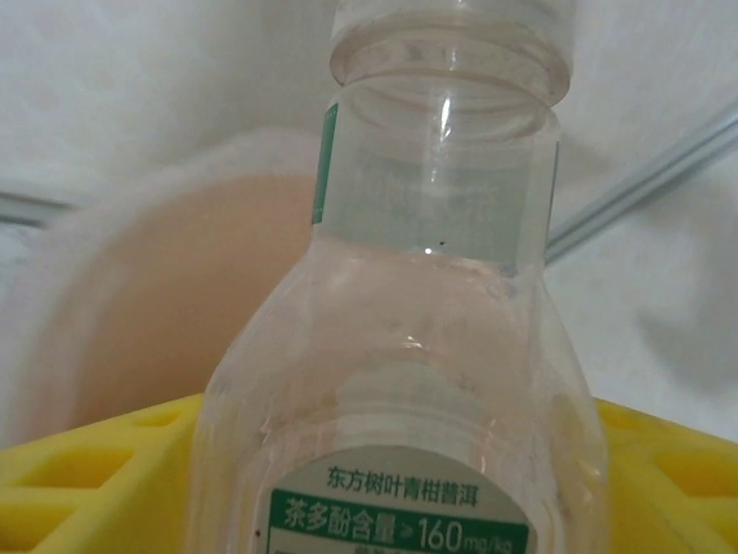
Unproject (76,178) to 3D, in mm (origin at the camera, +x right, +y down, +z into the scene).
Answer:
(-269, -91, 465)

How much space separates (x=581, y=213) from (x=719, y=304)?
20.4cm

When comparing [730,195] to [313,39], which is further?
[730,195]

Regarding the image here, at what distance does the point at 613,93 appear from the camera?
0.488 metres

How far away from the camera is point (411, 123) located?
0.103m

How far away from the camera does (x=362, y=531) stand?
6.8 centimetres

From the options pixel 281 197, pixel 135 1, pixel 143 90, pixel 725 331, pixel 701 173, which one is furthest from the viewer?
pixel 701 173

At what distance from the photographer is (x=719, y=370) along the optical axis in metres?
0.552

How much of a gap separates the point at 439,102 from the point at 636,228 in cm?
64.5

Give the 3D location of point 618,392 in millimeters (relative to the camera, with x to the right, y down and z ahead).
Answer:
(323, 149, 643)

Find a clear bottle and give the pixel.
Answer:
[410, 382]

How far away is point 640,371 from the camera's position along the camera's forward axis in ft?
2.046

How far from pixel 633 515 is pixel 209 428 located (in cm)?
6.1

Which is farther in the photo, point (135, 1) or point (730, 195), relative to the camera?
point (730, 195)

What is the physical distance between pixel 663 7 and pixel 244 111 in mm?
363

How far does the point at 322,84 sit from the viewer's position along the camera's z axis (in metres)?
0.417

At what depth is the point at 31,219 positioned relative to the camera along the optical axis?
45.9cm

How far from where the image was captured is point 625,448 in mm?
70
